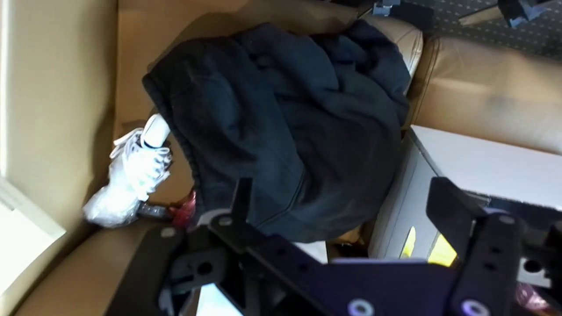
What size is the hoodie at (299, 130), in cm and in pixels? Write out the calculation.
Actual size ~ 39.5 cm
Edges: (185, 155), (408, 108)
Size in the image = sqrt((408 - 185)**2 + (155 - 108)**2) = 228 px
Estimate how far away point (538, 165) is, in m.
0.57
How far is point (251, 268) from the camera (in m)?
0.09
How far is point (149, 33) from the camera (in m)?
0.60
